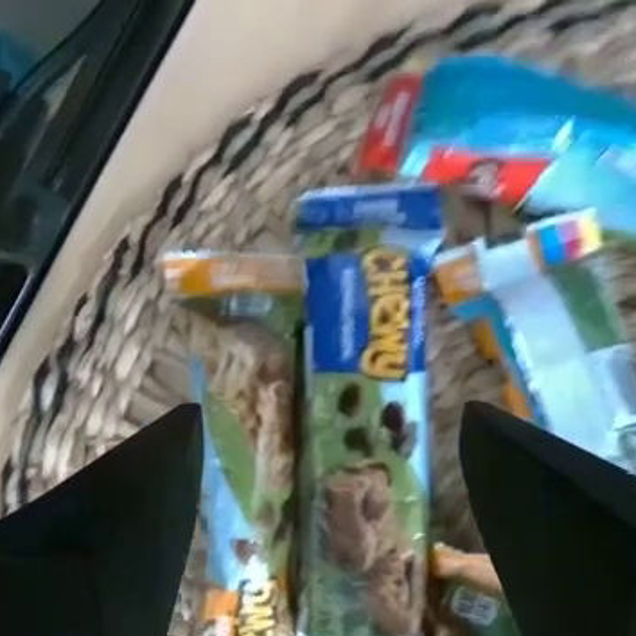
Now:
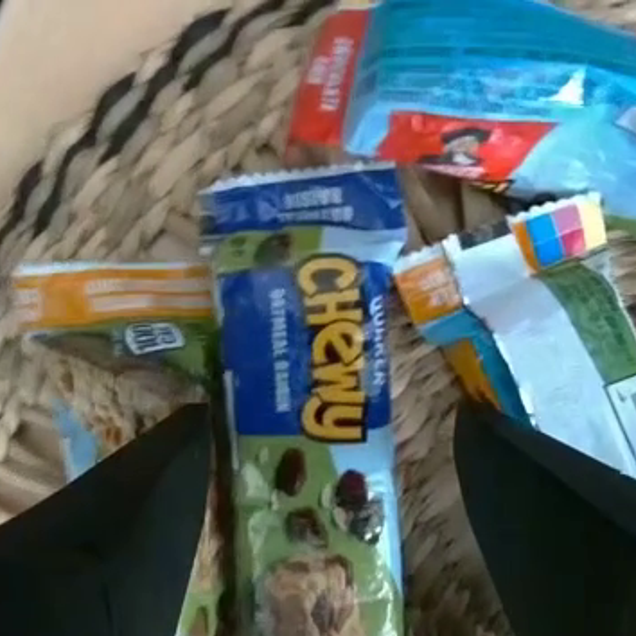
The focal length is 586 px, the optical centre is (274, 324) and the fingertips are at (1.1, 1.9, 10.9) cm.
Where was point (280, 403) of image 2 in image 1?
[345, 350]
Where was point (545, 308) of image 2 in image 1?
[546, 295]
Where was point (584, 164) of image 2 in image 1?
[578, 188]
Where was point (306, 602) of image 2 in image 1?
[355, 497]
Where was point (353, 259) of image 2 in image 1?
[404, 249]
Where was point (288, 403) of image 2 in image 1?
[351, 350]
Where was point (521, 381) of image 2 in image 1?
[524, 348]
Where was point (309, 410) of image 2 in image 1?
[366, 356]
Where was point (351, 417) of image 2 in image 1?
[396, 362]
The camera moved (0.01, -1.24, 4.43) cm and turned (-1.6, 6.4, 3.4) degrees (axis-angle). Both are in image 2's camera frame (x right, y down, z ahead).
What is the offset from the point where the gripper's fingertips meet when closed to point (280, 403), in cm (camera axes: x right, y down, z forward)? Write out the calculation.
In image 1: (345, 350)
Lens distortion: small
Without the rotation = (345, 350) rotated by (1.6, -6.4, -3.4) degrees = (280, 331)
Disparity in y = 331 - 403 = -72 px
Pixels from centre = 331 - 324 = 7 px
Depth = (focal length * move down - pixels from centre * move ahead) / disparity = (586 * (-1.24) - 7 * 4.43) / (-72) = (-726.64 - 31.01) / (-72) = -757.65 / (-72) = 10.5 cm
Right of the camera = (x - centre x) * depth / focal length = (280 - 274) * 10.5 / 586 = 0.1 cm
Down from the camera = (y - centre y) * depth / focal length = (403 - 324) * 10.5 / 586 = 1.4 cm
From the fingertips = (right, down, depth) - fingertips = (0.1, 1.4, 10.5) - (1.1, 1.9, 10.9) = (-1.0, -0.5, -0.4) cm
Would closing now pinch that exact spot? yes
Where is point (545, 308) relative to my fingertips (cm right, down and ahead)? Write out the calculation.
In image 1: (546, 295)
Lens distortion: small
Without the rotation = (546, 295) rotated by (1.6, -6.4, -3.4) degrees = (468, 267)
Disparity in x = 468 - 545 = -77 px
Pixels from centre = 468 - 274 = 194 px
Depth = (focal length * move right - pixels from centre * move ahead) / disparity = (586 * 0.01 - 194 * 4.43) / (-77) = (5.86 - 859.42) / (-77) = -853.56 / (-77) = 11.1 cm
Right of the camera = (x - centre x) * depth / focal length = (545 - 274) * 11.1 / 586 = 5.1 cm
Down from the camera = (y - centre y) * depth / focal length = (308 - 324) * 11.1 / 586 = -0.3 cm
From the fingertips = (right, down, depth) - fingertips = (5.1, -0.3, 11.1) - (1.1, 1.9, 10.9) = (4.0, -2.2, 0.2) cm
Would closing now pinch that exact spot? no
